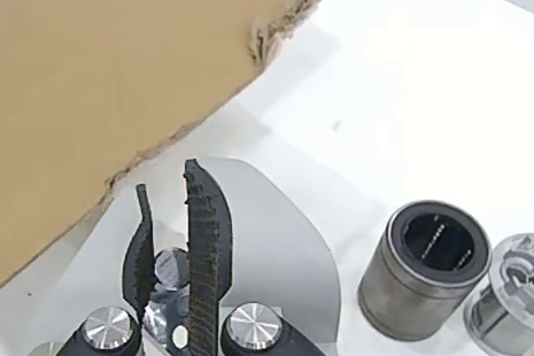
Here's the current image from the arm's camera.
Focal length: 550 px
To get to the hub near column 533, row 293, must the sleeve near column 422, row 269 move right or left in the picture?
right

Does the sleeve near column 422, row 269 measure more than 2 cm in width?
Yes

